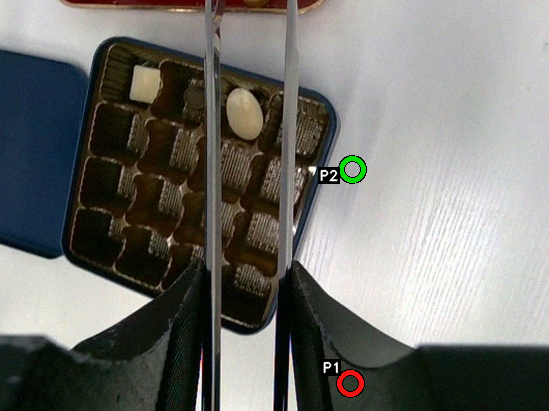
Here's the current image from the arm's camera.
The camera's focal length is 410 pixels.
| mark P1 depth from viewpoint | 5 cm |
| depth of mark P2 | 32 cm |
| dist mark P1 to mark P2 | 28 cm |
